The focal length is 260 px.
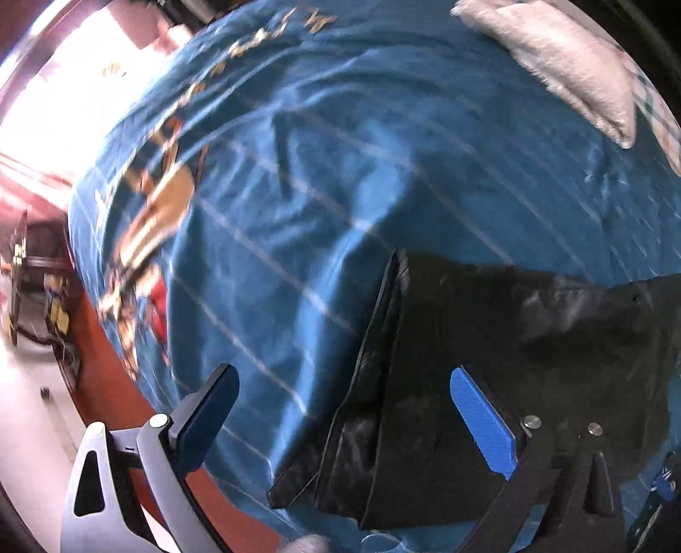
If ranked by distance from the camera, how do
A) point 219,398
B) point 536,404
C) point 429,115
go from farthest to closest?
point 429,115, point 536,404, point 219,398

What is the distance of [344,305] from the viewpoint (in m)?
0.190

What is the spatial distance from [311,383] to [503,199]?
22.4 centimetres

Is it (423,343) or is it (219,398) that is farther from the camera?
(423,343)

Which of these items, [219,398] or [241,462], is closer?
[219,398]

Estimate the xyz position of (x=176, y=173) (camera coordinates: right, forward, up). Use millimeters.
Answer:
(-173, 217, 123)

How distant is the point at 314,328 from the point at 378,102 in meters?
0.222

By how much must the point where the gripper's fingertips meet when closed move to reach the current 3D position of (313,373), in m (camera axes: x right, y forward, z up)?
(-0.020, 0.057, -0.028)

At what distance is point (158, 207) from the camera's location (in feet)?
0.699

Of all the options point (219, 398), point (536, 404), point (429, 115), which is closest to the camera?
point (219, 398)

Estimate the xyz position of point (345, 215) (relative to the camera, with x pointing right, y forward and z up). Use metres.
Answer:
(0.004, 0.198, 0.057)

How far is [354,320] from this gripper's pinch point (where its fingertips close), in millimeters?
61

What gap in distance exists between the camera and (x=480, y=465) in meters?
0.160

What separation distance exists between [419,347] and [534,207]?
17.1cm

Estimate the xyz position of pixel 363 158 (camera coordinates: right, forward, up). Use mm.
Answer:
(20, 202, 112)

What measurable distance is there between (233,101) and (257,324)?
257 mm

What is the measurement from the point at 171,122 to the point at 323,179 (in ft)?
0.793

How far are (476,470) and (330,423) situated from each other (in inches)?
5.32

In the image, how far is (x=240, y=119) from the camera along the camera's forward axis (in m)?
0.224

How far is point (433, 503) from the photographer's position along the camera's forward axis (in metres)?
0.157

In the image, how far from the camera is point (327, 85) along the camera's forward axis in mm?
216

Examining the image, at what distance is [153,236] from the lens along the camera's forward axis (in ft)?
0.688

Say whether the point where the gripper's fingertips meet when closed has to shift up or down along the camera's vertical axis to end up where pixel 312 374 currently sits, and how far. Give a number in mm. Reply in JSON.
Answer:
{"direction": "down", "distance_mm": 29}

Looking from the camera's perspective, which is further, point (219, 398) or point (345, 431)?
point (345, 431)

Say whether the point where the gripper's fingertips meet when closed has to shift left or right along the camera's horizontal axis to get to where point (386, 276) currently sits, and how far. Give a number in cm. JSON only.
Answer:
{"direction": "right", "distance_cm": 3.4}

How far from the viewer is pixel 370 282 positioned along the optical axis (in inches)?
7.48

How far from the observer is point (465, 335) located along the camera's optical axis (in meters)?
0.176
